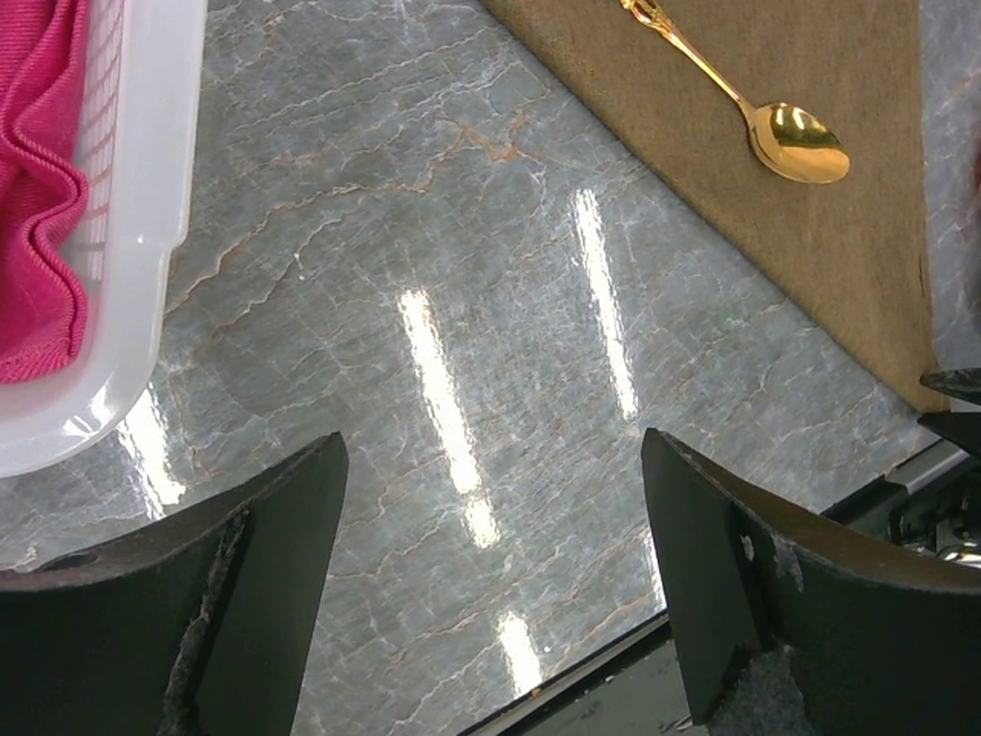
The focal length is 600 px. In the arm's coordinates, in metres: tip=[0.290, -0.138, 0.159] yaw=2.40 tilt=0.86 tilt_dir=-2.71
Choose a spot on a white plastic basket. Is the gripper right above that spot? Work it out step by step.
White plastic basket: at (134, 154)
Where the gripper would land: (366, 380)
Error right in the image ~ -0.078 m
Error up in the image ~ 0.073 m
Image right, in the arm's axes = (cos(yaw), sin(yaw)) = (cos(2.40), sin(2.40)) = (-0.737, 0.675)
Image up, in the arm's axes = (-sin(yaw), cos(yaw)) = (-0.675, -0.737)
Move = error right * image right + error up * image up = -0.078 * (-0.737, 0.675) + 0.073 * (-0.675, -0.737) = (0.008, -0.106) m
Target = tip + move = (0.290, -0.138) + (0.008, -0.106) = (0.298, -0.244) m
Distance to move = sqrt(0.008**2 + (-0.106)**2) = 0.106 m
Lined up (within 0.02 m)? 0.106 >= 0.02, so no
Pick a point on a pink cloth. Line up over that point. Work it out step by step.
Pink cloth: at (42, 31)
Where the gripper would land: (366, 380)
Error right in the image ~ -0.111 m
Error up in the image ~ 0.127 m
Image right, in the arm's axes = (cos(yaw), sin(yaw)) = (cos(2.40), sin(2.40)) = (-0.737, 0.675)
Image up, in the arm's axes = (-sin(yaw), cos(yaw)) = (-0.675, -0.737)
Move = error right * image right + error up * image up = -0.111 * (-0.737, 0.675) + 0.127 * (-0.675, -0.737) = (-0.004, -0.169) m
Target = tip + move = (0.290, -0.138) + (-0.004, -0.169) = (0.286, -0.307) m
Distance to move = sqrt((-0.004)**2 + (-0.169)**2) = 0.169 m
Lined up already (within 0.02 m)? 0.169 >= 0.02, so no
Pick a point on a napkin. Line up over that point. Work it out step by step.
Napkin: at (843, 246)
Where the gripper would land: (366, 380)
Error right in the image ~ 0.332 m
Error up in the image ~ 0.077 m
Image right, in the arm's axes = (cos(yaw), sin(yaw)) = (cos(2.40), sin(2.40)) = (-0.737, 0.675)
Image up, in the arm's axes = (-sin(yaw), cos(yaw)) = (-0.675, -0.737)
Move = error right * image right + error up * image up = 0.332 * (-0.737, 0.675) + 0.077 * (-0.675, -0.737) = (-0.297, 0.167) m
Target = tip + move = (0.290, -0.138) + (-0.297, 0.167) = (-0.007, 0.029) m
Distance to move = sqrt((-0.297)**2 + 0.167**2) = 0.341 m
Lined up already (within 0.02 m)? 0.341 >= 0.02, so no
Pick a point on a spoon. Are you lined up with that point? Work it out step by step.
Spoon: at (791, 141)
Where the gripper would land: (366, 380)
Error right in the image ~ 0.251 m
Error up in the image ~ 0.132 m
Image right, in the arm's axes = (cos(yaw), sin(yaw)) = (cos(2.40), sin(2.40)) = (-0.737, 0.675)
Image up, in the arm's axes = (-sin(yaw), cos(yaw)) = (-0.675, -0.737)
Move = error right * image right + error up * image up = 0.251 * (-0.737, 0.675) + 0.132 * (-0.675, -0.737) = (-0.274, 0.072) m
Target = tip + move = (0.290, -0.138) + (-0.274, 0.072) = (0.016, -0.066) m
Distance to move = sqrt((-0.274)**2 + 0.072**2) = 0.283 m
Lined up (within 0.02 m)? 0.283 >= 0.02, so no
